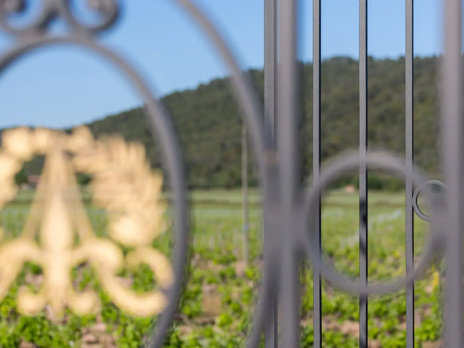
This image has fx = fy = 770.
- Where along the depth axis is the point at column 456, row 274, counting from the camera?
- 0.84 m
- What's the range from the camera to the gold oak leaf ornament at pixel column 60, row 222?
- 0.85 m
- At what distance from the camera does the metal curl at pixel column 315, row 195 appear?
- 0.88 m
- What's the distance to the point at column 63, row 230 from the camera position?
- 0.85 m
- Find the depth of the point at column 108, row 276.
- 0.85 m
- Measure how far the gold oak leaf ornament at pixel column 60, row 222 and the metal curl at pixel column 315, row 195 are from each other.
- 0.29 m
